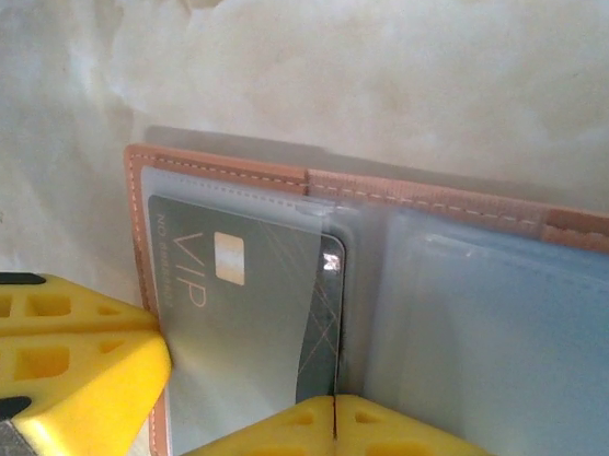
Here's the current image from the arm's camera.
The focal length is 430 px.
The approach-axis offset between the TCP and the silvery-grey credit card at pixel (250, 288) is 2 centimetres.
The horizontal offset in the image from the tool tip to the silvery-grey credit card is 2 centimetres to the left.
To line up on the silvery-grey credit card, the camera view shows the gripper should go up.
